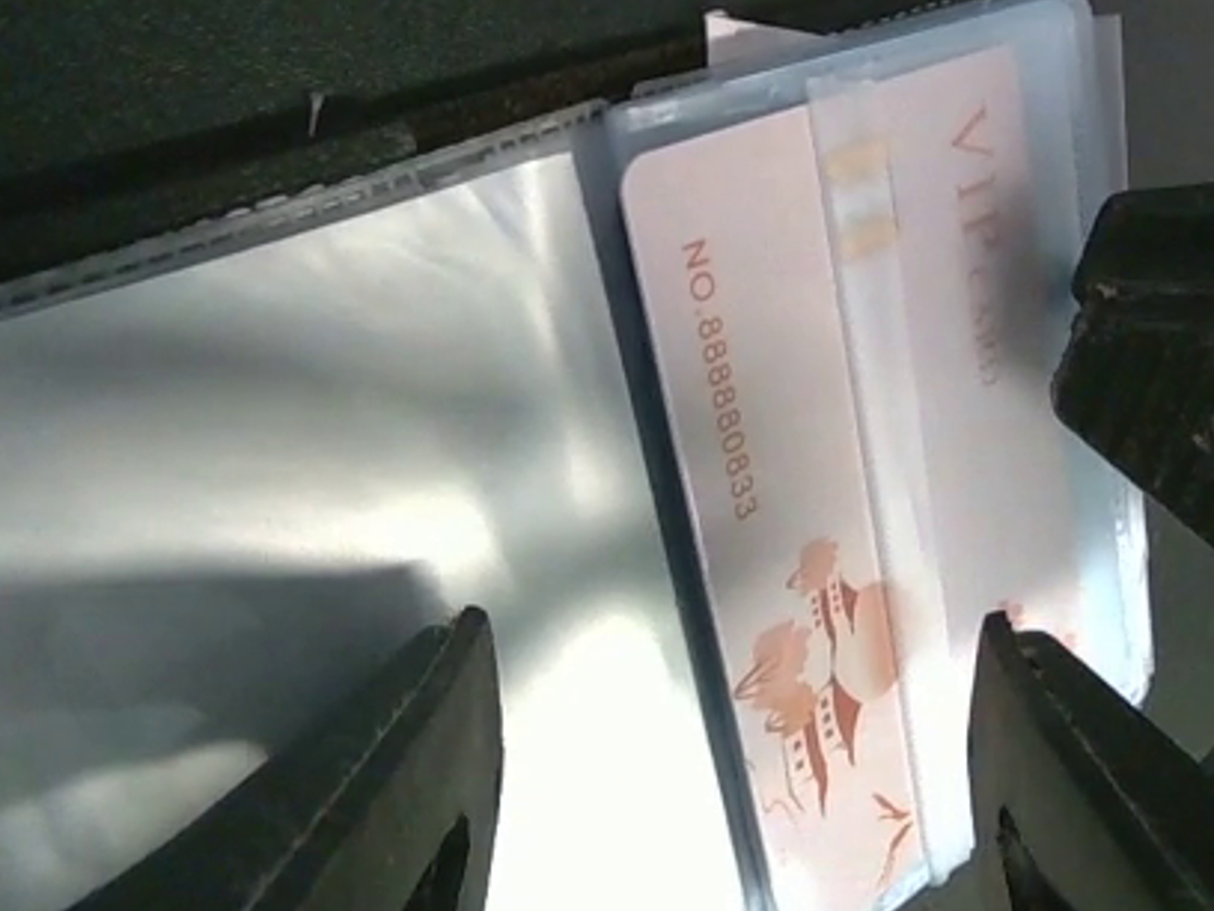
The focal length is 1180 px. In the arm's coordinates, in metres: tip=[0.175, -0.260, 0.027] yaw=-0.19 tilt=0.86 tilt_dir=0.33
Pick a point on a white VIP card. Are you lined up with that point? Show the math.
White VIP card: at (721, 203)
Going straight down, the gripper lands at: (652, 653)
Error right in the image ≈ 0.006 m
Error up in the image ≈ 0.040 m
Image right, in the arm's axes = (cos(yaw), sin(yaw)) = (cos(-0.19), sin(-0.19)) = (0.982, -0.189)
Image up, in the arm's axes = (-sin(yaw), cos(yaw)) = (0.189, 0.982)
Move = error right × image right + error up × image up = 0.006 × (0.982, -0.189) + 0.040 × (0.189, 0.982) = (0.013, 0.038) m
Goal = tip + move = (0.175, -0.260) + (0.013, 0.038) = (0.188, -0.222) m
Length of the move = √(0.013² + 0.038²) = 0.040 m
Lined up (within 0.02 m)? 0.040 ≥ 0.02, so no
